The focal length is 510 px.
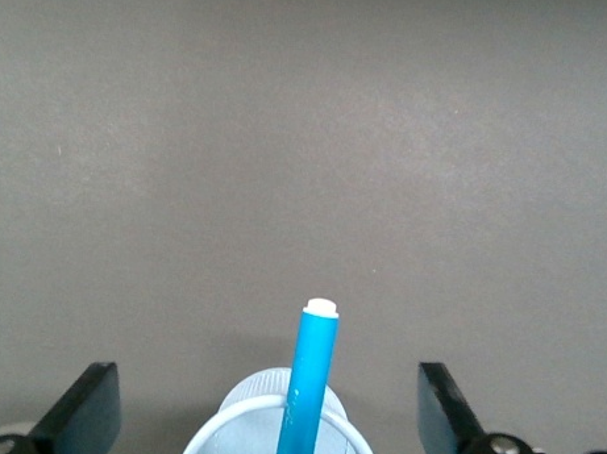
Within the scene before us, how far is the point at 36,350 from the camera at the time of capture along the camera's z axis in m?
0.313

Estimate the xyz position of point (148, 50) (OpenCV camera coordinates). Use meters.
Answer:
(-0.104, -0.119, 0.334)

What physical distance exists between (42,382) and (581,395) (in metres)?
0.331

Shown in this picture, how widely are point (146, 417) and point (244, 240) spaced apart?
4.82 inches

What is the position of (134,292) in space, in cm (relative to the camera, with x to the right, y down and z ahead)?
(-10.5, 4.1, 31.8)

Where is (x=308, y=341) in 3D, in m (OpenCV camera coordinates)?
(0.002, 0.043, 0.195)

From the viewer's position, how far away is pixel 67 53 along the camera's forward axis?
1.090 ft

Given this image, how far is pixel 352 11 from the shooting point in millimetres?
340

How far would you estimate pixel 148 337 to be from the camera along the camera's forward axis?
31.6 centimetres

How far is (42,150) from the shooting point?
325mm

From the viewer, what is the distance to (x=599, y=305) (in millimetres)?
326

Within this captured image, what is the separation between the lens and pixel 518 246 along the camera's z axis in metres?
0.328

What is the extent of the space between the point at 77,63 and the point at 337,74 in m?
0.175

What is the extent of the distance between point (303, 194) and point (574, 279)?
0.180 m

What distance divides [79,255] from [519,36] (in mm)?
325

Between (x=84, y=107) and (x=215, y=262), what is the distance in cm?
13.5

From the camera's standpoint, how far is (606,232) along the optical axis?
33.0 centimetres

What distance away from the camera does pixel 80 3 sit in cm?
33.6
